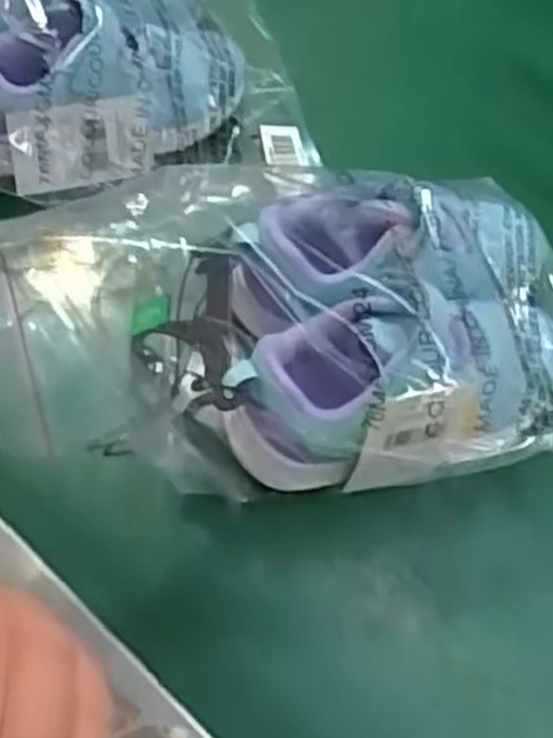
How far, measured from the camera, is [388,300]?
438 mm

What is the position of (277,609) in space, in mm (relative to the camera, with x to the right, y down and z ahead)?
(0, 106, 418)

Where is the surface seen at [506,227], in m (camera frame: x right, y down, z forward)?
(0.119, -0.073, 0.485)

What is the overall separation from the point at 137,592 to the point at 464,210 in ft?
0.82

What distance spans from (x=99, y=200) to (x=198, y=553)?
202mm

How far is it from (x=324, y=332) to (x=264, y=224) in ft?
0.23

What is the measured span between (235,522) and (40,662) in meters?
0.22

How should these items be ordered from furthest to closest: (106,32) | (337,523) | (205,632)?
(106,32)
(337,523)
(205,632)

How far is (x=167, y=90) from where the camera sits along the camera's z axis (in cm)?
54.0

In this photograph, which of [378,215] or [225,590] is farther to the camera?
[378,215]

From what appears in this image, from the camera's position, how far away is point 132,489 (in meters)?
0.44

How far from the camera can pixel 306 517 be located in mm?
449

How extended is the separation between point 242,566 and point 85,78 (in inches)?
10.82

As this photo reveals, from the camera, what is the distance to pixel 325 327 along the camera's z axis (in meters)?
0.42

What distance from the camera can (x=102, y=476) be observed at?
1.447 feet

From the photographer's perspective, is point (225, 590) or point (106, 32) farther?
point (106, 32)

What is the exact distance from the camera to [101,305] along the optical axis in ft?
1.63

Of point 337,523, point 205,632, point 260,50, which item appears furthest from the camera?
point 260,50

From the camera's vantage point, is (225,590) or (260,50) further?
(260,50)

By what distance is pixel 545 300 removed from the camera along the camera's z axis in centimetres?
51.4

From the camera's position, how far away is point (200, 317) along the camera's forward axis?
1.500 ft

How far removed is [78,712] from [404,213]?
1.010 ft

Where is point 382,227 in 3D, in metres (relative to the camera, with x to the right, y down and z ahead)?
(0.053, -0.071, 0.468)
